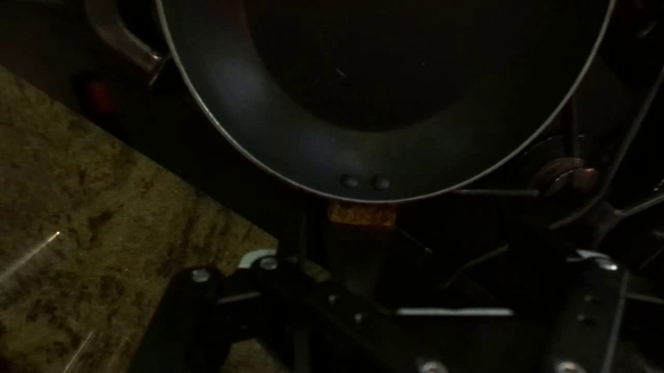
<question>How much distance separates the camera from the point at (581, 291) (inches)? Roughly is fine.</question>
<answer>4 inches.</answer>
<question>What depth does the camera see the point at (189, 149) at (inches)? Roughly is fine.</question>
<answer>11 inches.</answer>
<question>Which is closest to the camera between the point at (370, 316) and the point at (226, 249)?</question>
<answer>The point at (370, 316).</answer>
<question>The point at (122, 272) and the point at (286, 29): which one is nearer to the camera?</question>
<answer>The point at (286, 29).</answer>
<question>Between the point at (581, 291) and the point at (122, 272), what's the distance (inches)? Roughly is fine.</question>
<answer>13 inches.</answer>
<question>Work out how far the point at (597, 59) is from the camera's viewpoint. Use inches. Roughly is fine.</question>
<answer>10 inches.</answer>
